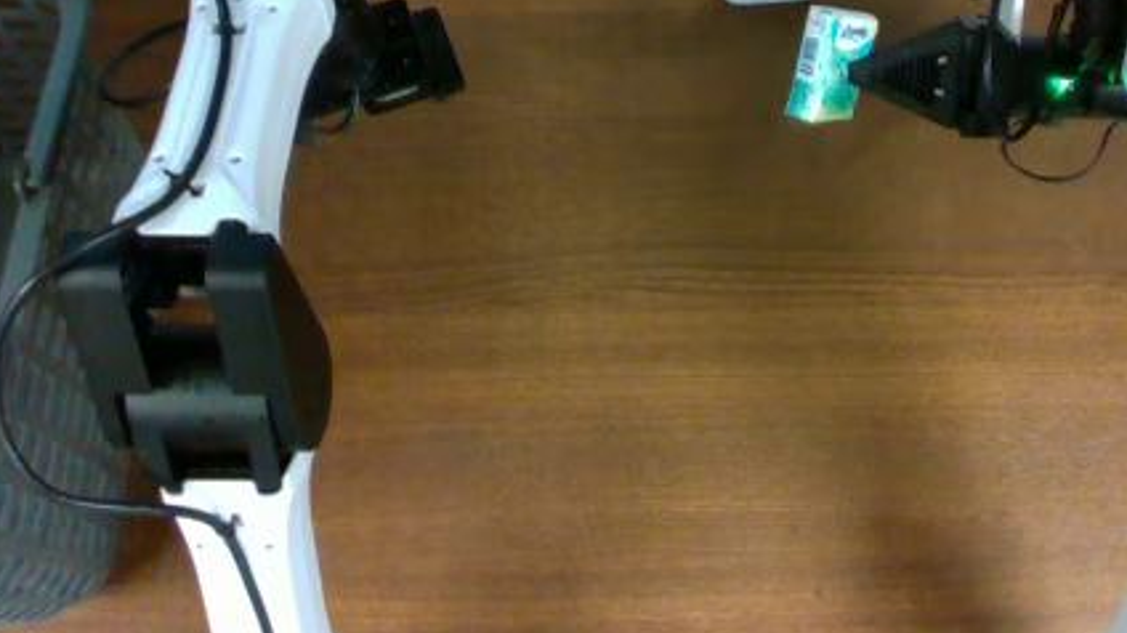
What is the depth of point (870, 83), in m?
0.83
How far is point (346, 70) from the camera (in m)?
0.77
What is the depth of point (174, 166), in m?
0.55
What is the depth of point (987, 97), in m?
0.81
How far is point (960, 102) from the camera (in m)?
0.81
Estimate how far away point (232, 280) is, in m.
0.52
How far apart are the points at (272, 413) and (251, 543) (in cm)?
8.6
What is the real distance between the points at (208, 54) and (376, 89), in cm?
22.7
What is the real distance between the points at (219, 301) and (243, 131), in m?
0.09
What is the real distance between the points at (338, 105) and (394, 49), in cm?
5.4
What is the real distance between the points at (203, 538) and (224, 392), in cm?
8.9
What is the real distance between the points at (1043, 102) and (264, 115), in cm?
50.0
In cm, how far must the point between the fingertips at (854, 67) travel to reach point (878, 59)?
1.8
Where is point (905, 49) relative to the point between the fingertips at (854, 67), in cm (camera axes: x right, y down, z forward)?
3.1, -1.0, -1.7
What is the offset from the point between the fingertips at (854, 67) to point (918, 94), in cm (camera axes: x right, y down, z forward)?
4.3, 1.9, -0.5
